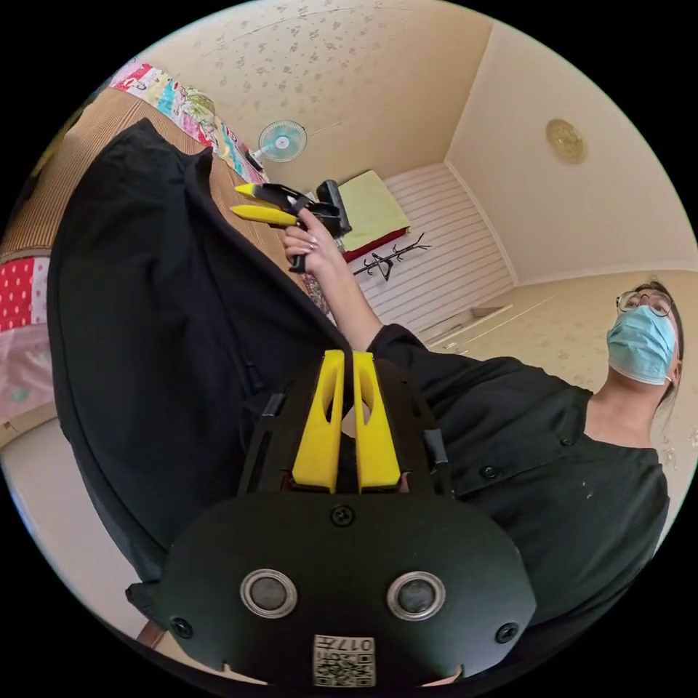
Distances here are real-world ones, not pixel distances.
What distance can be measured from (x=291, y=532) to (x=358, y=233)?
8.853 feet

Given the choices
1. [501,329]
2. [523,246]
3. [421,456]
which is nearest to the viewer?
[421,456]

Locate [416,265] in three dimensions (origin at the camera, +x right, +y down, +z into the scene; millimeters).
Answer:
(883, -1266, 2603)

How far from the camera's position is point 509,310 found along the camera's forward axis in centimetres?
174.8

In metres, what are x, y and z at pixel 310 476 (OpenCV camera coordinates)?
(-0.014, 0.040, 0.061)

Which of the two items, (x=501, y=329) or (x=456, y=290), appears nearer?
(x=501, y=329)

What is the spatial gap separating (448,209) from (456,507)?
354.5cm

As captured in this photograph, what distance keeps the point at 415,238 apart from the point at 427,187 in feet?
3.05

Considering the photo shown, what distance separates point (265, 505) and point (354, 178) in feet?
10.08

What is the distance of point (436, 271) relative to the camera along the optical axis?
2627 millimetres

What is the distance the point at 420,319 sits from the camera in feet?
9.17

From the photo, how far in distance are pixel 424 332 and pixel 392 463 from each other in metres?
2.92

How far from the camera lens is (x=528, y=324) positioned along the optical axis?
120.1 cm

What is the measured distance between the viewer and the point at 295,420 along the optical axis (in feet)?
0.26

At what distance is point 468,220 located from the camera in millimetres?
2441

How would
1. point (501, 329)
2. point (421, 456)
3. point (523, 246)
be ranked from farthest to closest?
point (523, 246) → point (501, 329) → point (421, 456)

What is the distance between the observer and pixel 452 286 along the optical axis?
2679 millimetres

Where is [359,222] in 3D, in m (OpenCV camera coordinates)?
(0.085, -1.647, 2.206)

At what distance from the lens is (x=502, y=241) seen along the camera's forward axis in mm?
2405

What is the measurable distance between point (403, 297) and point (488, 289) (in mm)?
1436

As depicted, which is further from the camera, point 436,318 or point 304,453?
point 436,318

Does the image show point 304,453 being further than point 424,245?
No

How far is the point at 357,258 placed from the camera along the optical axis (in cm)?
258.8
